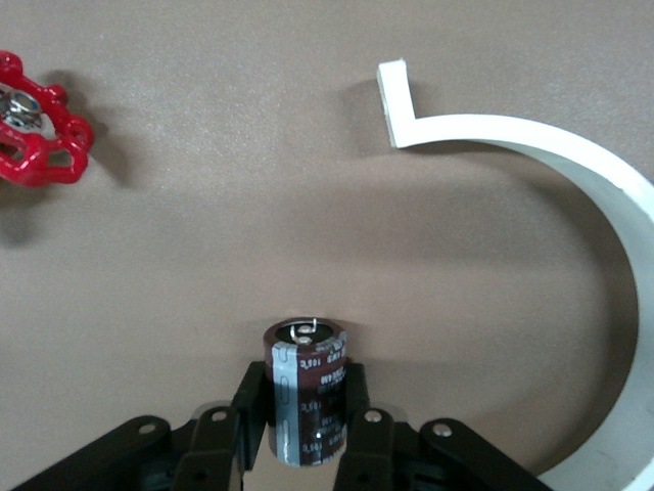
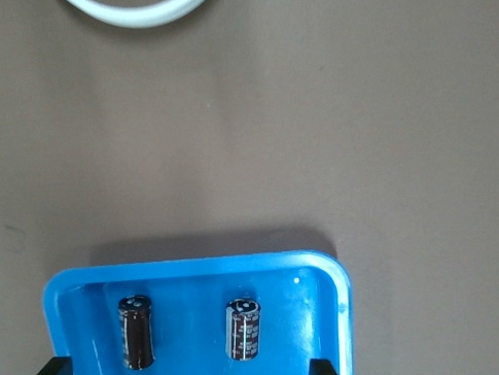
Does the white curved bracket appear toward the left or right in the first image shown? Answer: right
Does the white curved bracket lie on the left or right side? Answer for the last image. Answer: left
